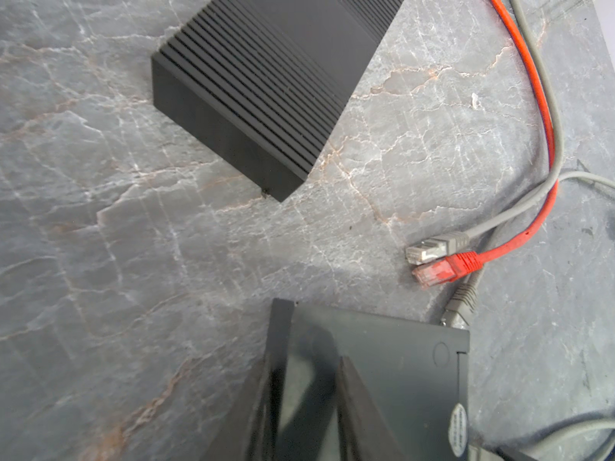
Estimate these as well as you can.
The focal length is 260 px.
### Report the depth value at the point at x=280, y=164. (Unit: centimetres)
Approx. 10.0 centimetres

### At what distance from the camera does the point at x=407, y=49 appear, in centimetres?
Approx. 19.0 centimetres

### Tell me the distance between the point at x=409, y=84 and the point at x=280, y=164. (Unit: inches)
Approx. 5.5 inches

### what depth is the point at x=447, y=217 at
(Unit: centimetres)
Approx. 18.2 centimetres

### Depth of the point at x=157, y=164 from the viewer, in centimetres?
Approx. 10.4 centimetres

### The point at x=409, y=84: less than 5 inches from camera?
No

